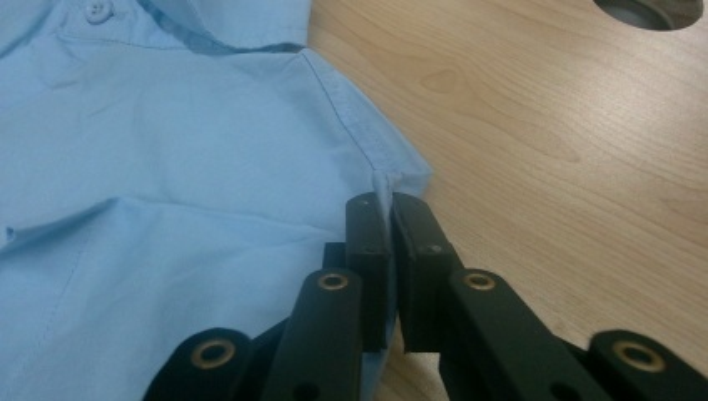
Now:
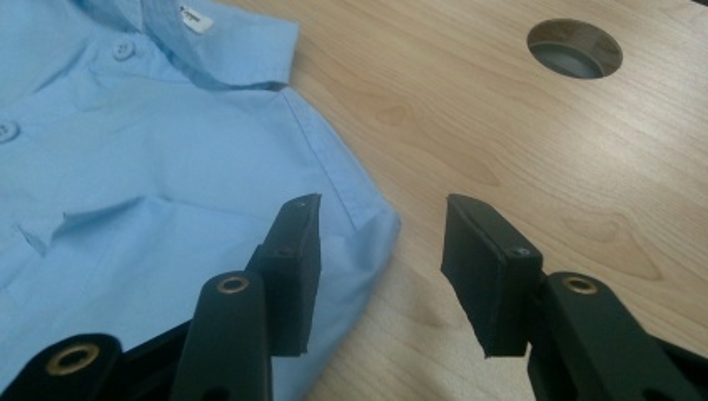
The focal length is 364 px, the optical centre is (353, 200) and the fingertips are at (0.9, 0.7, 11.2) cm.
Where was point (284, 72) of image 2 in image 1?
[302, 32]
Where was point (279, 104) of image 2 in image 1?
[299, 68]
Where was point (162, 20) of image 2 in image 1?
out of view
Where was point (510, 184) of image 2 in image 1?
[592, 159]
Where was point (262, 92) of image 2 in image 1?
[277, 54]
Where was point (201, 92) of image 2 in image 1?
[199, 59]
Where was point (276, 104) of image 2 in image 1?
[294, 68]
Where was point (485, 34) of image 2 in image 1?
out of view
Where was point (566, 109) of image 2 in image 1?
[645, 66]
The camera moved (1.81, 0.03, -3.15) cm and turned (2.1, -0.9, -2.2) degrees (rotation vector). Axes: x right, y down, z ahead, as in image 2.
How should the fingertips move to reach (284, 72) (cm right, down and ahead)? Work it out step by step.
Same point in image 1: (302, 32)
Lens distortion: small
With the camera's turn undone = (302, 32) rotated by (-2.1, 0.9, 2.2) degrees = (315, 47)
Disparity in x = 315 - 284 = 31 px
Pixels from centre = 315 - 353 = -38 px
Depth = (focal length * move right - pixels from centre * move ahead) / disparity = (364 * 1.81 - (-38) * (-3.15)) / 31 = (658.84 - 119.7) / 31 = 539.14 / 31 = 17.4 cm
Right of the camera = (x - centre x) * depth / focal length = (284 - 353) * 17.4 / 364 = -3.3 cm
Down from the camera = (y - centre y) * depth / focal length = (72 - 200) * 17.4 / 364 = -6.1 cm
From the fingertips = (right, down, depth) - fingertips = (-3.3, -6.1, 17.4) - (0.9, 0.7, 11.2) = (-4.2, -6.8, 6.2) cm
Between the fingers? no
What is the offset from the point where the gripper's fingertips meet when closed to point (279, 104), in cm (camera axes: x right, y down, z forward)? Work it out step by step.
Same point in image 1: (299, 68)
Lens distortion: small
With the camera's turn undone = (299, 68) rotated by (-2.1, 0.9, 2.2) degrees = (310, 81)
Disparity in x = 310 - 279 = 31 px
Pixels from centre = 310 - 353 = -43 px
Depth = (focal length * move right - pixels from centre * move ahead) / disparity = (364 * 1.81 - (-43) * (-3.15)) / 31 = (658.84 - 135.45) / 31 = 523.39 / 31 = 16.9 cm
Right of the camera = (x - centre x) * depth / focal length = (279 - 353) * 16.9 / 364 = -3.4 cm
Down from the camera = (y - centre y) * depth / focal length = (104 - 200) * 16.9 / 364 = -4.5 cm
From the fingertips = (right, down, depth) - fingertips = (-3.4, -4.5, 16.9) - (0.9, 0.7, 11.2) = (-4.3, -5.2, 5.7) cm
Between the fingers? no
